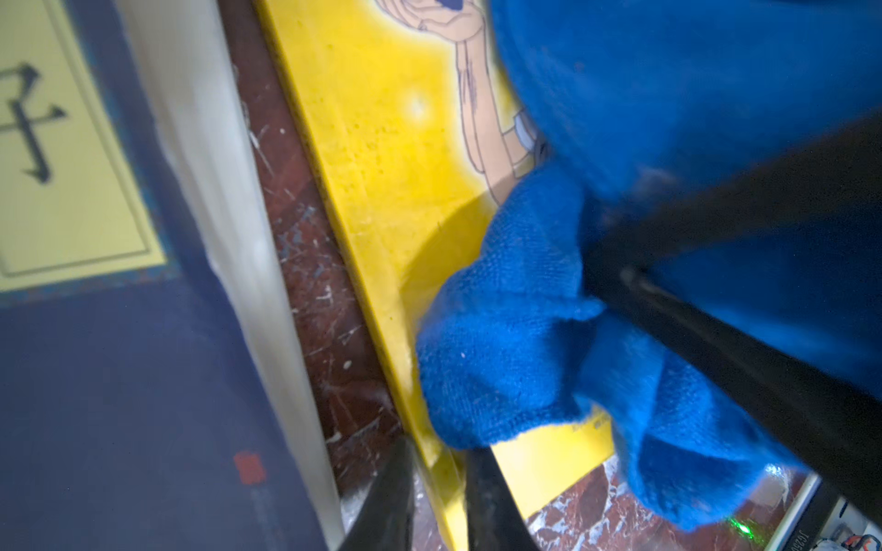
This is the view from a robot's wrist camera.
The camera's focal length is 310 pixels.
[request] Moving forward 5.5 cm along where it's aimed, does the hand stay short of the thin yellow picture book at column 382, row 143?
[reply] no
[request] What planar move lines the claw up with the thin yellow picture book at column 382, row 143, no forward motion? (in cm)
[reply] 1.5 cm to the left and 8.0 cm up in the gripper's own frame.
